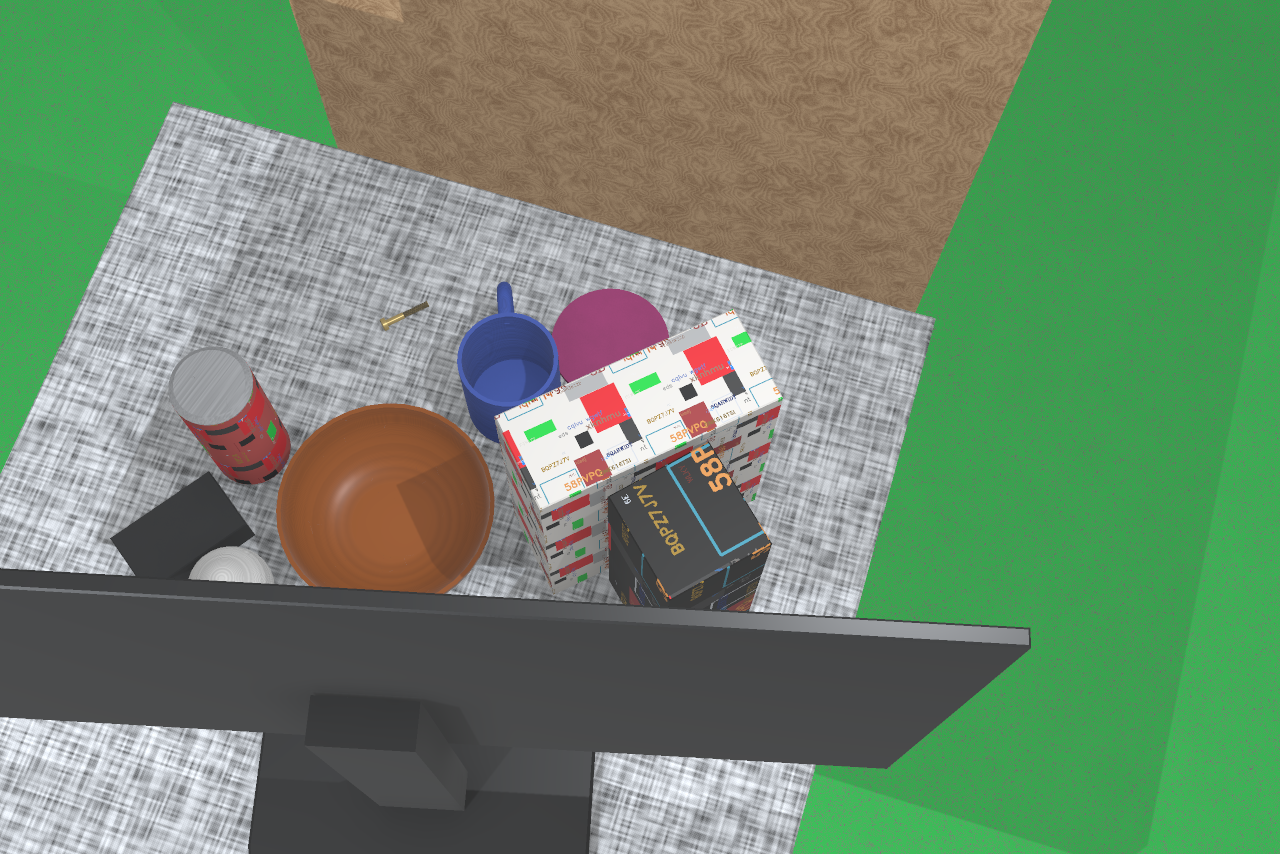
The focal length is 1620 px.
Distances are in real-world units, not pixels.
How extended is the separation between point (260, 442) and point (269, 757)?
207 millimetres

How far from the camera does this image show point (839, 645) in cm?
63.2

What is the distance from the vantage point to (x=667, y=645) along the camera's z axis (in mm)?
650

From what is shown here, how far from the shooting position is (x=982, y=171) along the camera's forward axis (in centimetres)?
202.0

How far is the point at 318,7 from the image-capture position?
142.9 centimetres

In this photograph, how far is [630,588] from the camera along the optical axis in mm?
1031

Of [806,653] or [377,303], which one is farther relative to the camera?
[377,303]

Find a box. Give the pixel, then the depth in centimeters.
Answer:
[685,538], 91.6 centimeters

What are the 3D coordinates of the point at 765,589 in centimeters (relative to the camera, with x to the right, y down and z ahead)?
(8.6, 11.2, 111.3)

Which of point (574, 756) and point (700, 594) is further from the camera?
point (574, 756)

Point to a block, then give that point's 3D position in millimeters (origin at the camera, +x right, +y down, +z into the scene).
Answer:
(182, 531), at (-309, 71, 1091)

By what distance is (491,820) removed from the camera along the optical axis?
41.30 inches

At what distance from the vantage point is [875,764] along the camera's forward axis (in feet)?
3.062

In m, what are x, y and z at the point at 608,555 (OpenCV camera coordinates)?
(-0.021, 0.086, 1.082)

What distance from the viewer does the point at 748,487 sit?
1.093 meters

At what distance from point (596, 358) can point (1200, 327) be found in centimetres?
106.4

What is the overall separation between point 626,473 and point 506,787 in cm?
25.7

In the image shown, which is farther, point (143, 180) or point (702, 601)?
point (143, 180)

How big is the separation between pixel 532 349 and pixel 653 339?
0.092 m
